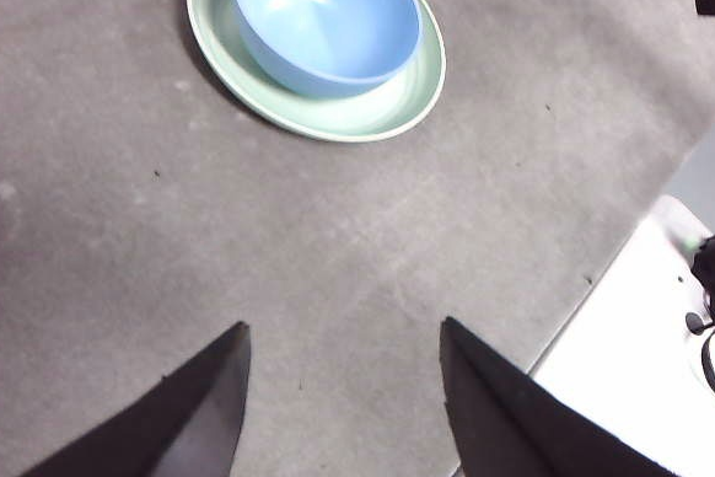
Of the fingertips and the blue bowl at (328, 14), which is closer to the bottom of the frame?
the fingertips
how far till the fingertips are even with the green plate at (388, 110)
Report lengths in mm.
~331 mm
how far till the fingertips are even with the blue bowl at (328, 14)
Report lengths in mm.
~374 mm
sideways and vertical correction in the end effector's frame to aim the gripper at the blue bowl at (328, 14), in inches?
0.6 in to the left / 2.2 in up
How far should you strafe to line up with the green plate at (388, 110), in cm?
3.2 cm to the right
